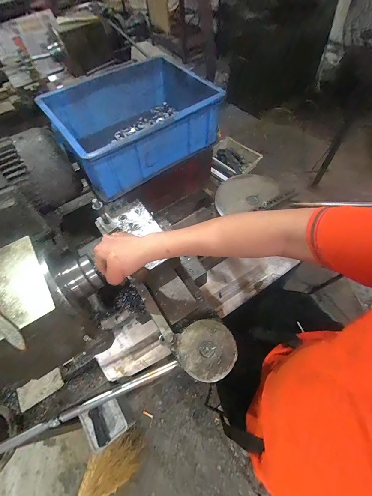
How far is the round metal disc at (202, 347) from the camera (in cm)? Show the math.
Edge pixels: (206, 318), (206, 383)
Real span ≈ 11.4 cm
Apparent span = 383 − 318 = 65 px
Focal length ≈ 240 px
Distance = focal length × real span / apparent span = 240 × 11.4 / 65 = 42.1 cm
